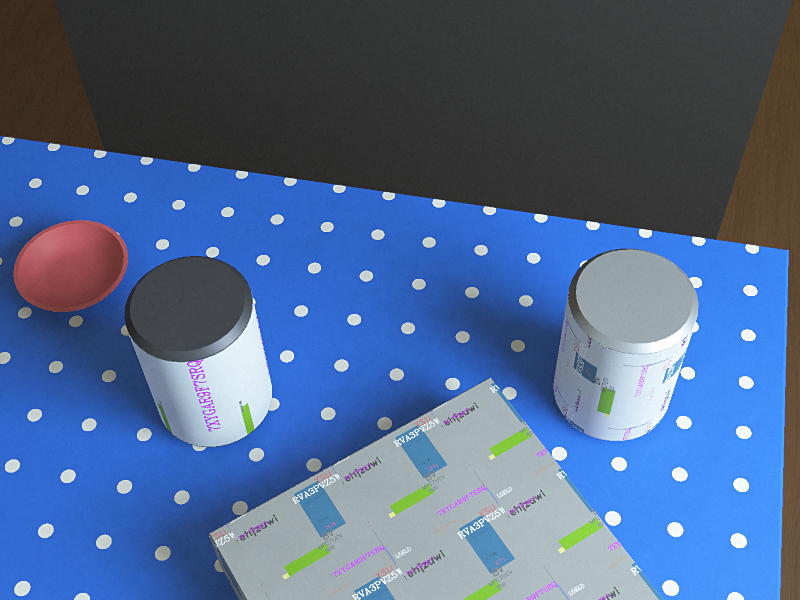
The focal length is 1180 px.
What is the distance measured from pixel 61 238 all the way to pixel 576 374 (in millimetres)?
379

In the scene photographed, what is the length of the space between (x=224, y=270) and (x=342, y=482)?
141 millimetres

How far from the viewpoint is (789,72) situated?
2.204 meters

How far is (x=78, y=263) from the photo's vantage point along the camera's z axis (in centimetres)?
82.9

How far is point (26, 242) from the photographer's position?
0.846 m

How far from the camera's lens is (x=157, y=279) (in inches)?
27.05

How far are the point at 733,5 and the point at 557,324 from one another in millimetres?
445

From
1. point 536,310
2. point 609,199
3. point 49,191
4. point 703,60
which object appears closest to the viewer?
point 536,310

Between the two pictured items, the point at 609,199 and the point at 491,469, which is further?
the point at 609,199

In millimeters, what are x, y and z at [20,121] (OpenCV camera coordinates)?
(-701, -330, 2176)

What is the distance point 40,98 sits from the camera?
2209mm

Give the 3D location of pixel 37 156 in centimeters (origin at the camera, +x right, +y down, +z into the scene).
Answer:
(-27.5, -10.9, 89.3)

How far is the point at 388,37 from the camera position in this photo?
1192 millimetres

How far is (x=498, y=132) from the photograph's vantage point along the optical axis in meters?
1.271

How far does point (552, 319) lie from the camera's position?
31.38 inches

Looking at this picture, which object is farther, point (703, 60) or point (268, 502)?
point (703, 60)

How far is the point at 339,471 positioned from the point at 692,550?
0.215 meters

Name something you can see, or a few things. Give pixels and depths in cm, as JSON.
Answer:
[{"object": "bowl", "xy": [70, 266], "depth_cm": 82.7}]
